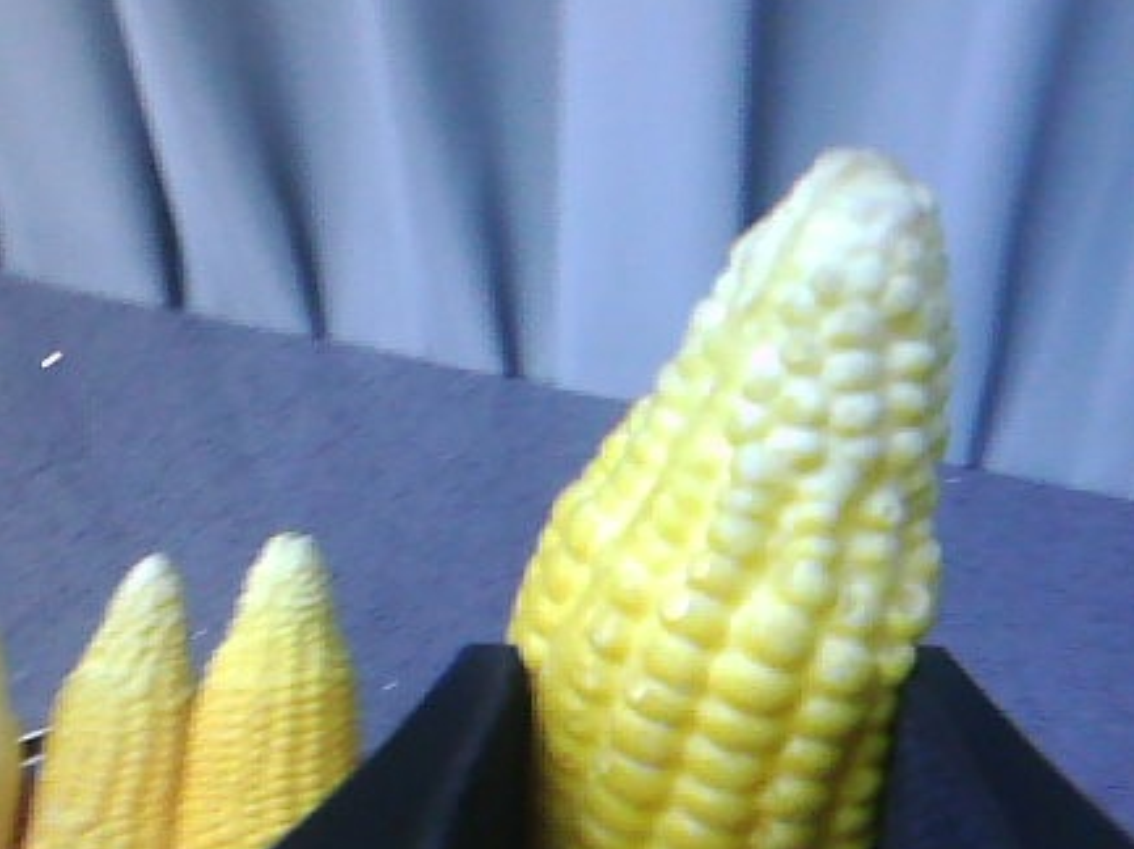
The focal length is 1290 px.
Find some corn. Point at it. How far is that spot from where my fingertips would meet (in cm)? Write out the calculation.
Where the fingertips would meet: pixel (709, 743), depth ~ 12.0 cm
Corn: pixel (724, 609), depth ~ 9.9 cm
Ahead = object depth - fingertip depth = 9.9 - 12.0 = -2.1 cm
Right of the fingertips ~ 0.1 cm
Down from the fingertips ~ -1.6 cm
Total distance = sqrt(ahead**2 + right**2 + down**2) = sqrt((-2.1)**2 + 0.1**2 + (-1.6)**2) = 2.6 cm
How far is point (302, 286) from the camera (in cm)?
73.0
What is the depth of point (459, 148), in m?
0.623
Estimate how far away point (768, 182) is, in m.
0.599
